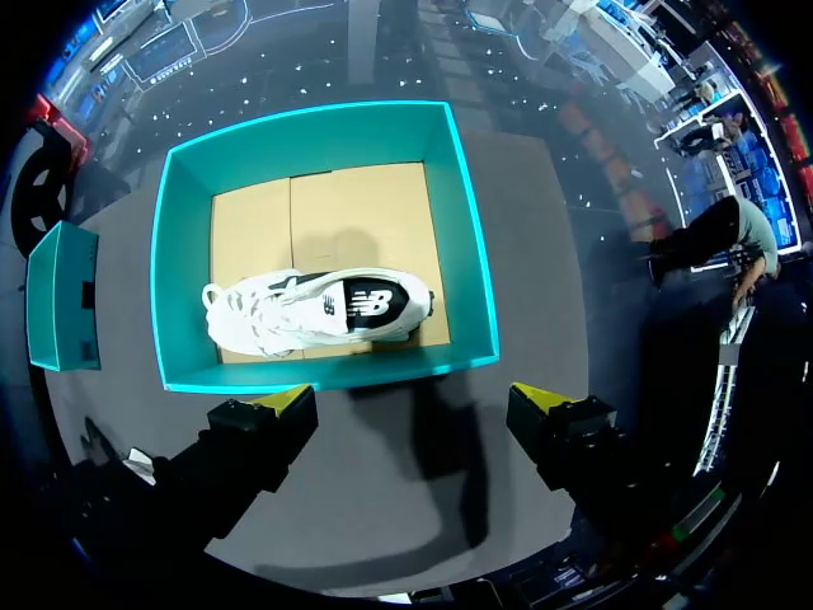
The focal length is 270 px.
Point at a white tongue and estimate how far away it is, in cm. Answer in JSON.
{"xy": [323, 311], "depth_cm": 26.2}
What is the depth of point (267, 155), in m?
0.29
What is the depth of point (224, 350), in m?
0.33
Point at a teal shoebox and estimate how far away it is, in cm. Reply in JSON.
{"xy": [311, 140], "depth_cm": 29.1}
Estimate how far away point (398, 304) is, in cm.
31.8
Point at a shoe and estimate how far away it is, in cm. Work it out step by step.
Position in the image: (281, 311)
Edges: (314, 274), (323, 345)
Size in pixels = sqrt((323 - 314)**2 + (345 - 274)**2) = 72 px
True size ~ 7.5 cm
Distance from the camera = focal length * true size / size in pixels = 270 * 7.5 / 72 = 28.1 cm
